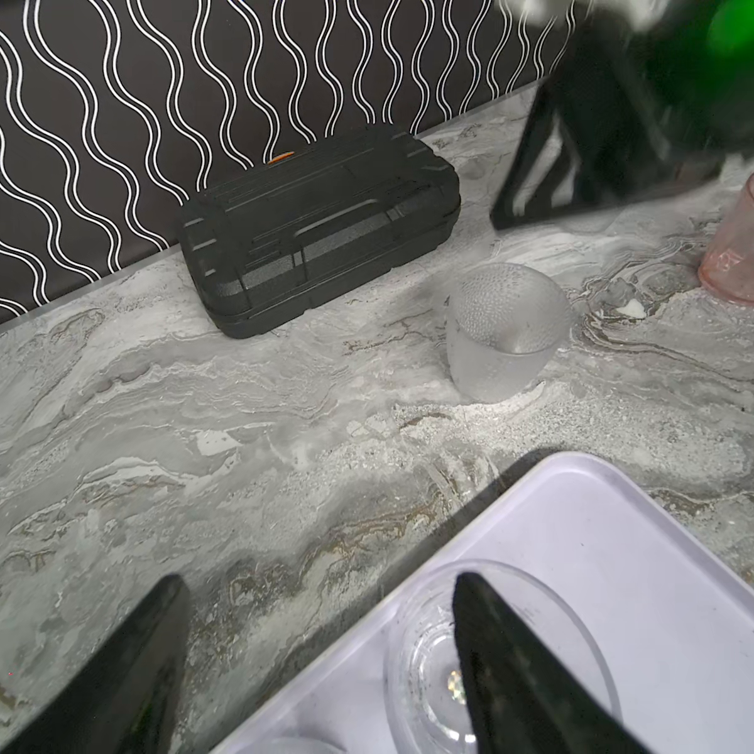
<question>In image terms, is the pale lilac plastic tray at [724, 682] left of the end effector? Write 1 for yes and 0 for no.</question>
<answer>0</answer>
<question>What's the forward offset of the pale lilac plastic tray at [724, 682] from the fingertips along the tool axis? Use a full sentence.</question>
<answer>Counting only the direction the gripper points, the pale lilac plastic tray at [724, 682] is ahead of the jaw tips by 6.0 cm.</answer>
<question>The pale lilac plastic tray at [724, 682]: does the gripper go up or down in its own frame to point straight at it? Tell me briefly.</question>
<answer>Move the gripper down.</answer>
